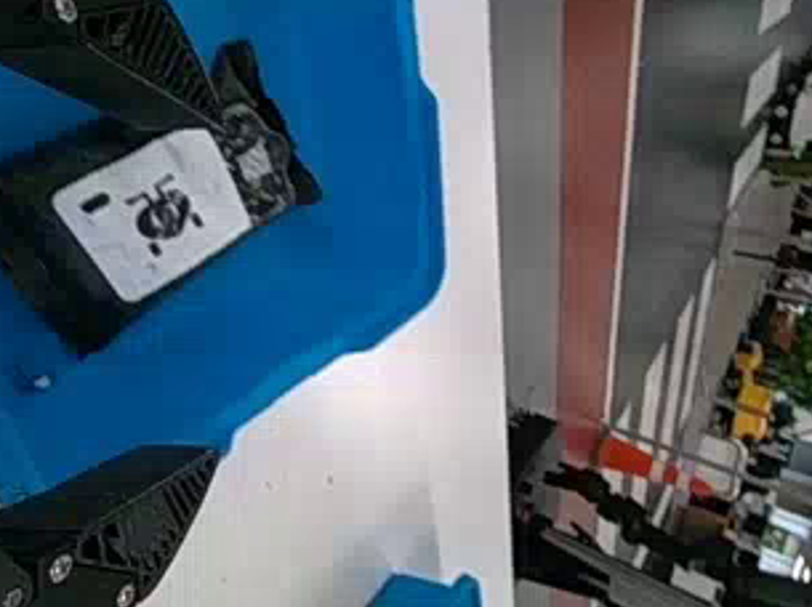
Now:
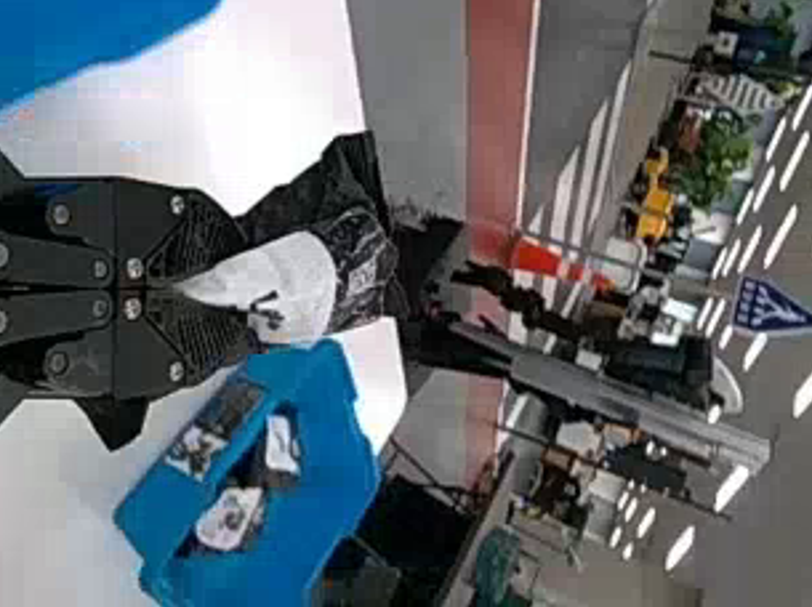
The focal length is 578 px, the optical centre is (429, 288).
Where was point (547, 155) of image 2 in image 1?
[634, 349]
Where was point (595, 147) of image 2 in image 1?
[682, 342]
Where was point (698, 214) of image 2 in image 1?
[801, 413]
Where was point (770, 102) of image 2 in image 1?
out of view
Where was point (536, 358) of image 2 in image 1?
[638, 579]
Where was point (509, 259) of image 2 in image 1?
[597, 456]
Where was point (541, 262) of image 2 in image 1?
[632, 461]
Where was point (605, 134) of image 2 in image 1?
[693, 329]
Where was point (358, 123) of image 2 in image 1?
[497, 356]
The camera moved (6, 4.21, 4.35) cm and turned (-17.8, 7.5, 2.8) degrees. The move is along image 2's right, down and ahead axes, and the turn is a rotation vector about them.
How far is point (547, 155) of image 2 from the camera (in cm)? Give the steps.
Same point in image 1: (634, 349)
Lens distortion: small
With the camera's turn undone = (634, 349) rotated by (17.8, -7.5, -2.8) degrees = (553, 160)
Parallax in x = 553 - 547 = 6 px, too small to triangulate
Depth by eye: about 439.3 cm
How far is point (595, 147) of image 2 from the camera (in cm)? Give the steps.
Same point in image 1: (682, 342)
Lens distortion: small
With the camera's turn undone = (682, 342) rotated by (17.8, -7.5, -2.8) degrees = (598, 151)
Parallax in y = 151 - 147 = 4 px, too small to triangulate
Depth by eye: about 586.0 cm
